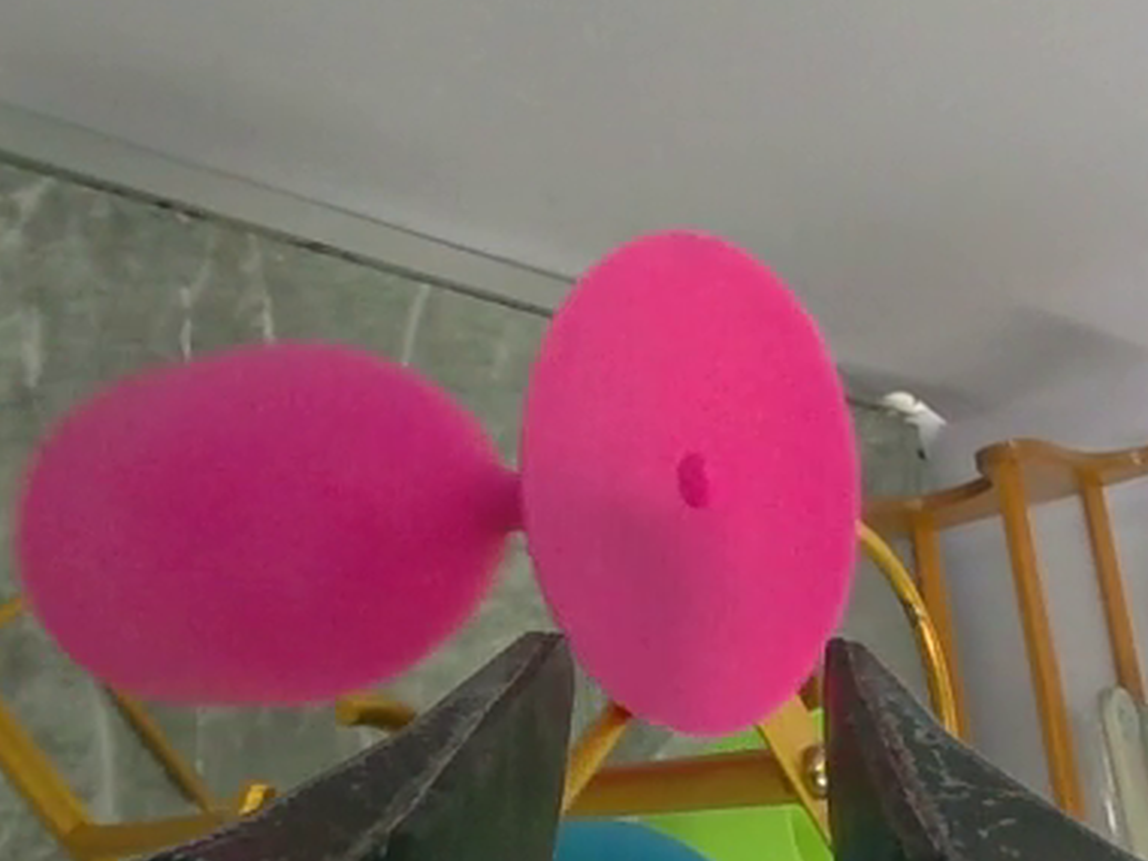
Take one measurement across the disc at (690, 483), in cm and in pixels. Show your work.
True size ≈ 7.8 cm
Endpoints: (690, 234), (690, 732)
Size in pixels = 732 − 234 = 498 px
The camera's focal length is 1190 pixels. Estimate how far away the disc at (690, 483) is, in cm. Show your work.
Distance = focal length × true size / size in pixels = 1190 × 7.8 / 498 = 18.6 cm
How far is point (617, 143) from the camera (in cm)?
55.2
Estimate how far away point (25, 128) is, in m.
0.458
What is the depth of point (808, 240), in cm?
67.1
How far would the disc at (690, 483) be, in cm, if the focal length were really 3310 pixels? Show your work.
Distance = focal length × true size / size in pixels = 3310 × 7.8 / 498 = 51.8 cm
